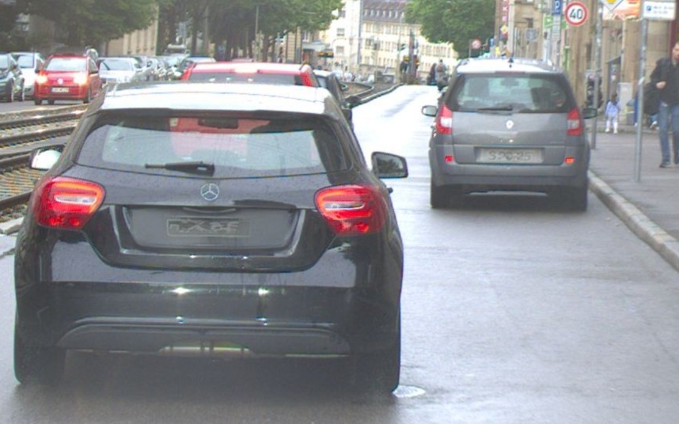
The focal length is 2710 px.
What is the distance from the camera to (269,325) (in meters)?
11.6

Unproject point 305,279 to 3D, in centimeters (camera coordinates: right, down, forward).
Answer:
(-14, 29, 1171)

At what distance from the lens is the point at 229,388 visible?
39.8 feet

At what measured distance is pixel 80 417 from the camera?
1169 cm

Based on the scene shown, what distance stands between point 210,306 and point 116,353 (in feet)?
1.46

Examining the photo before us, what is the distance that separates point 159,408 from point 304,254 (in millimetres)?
912

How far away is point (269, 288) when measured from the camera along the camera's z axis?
11.7m

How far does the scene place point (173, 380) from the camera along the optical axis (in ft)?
38.3

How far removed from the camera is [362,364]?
38.3ft

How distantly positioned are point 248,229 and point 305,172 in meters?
0.35

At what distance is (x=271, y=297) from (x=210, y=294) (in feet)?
0.93

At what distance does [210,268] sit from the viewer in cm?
1165

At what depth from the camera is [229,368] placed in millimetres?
11837

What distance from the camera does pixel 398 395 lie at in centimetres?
1192

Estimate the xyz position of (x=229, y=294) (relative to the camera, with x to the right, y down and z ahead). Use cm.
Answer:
(-47, 35, 1165)

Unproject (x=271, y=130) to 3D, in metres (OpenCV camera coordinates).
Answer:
(-0.30, -0.35, 11.78)

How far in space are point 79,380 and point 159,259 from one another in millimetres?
860

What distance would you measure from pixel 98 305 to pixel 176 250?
1.33 feet
